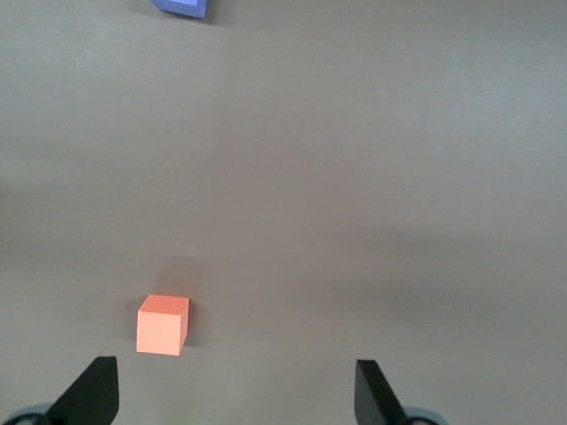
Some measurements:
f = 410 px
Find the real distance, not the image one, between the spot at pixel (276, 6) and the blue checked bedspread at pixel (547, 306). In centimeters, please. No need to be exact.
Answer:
blue checked bedspread not found
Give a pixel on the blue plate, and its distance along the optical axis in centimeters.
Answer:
not in the image
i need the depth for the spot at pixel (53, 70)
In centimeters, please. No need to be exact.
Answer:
around 52 centimeters
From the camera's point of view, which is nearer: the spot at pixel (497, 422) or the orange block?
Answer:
the orange block
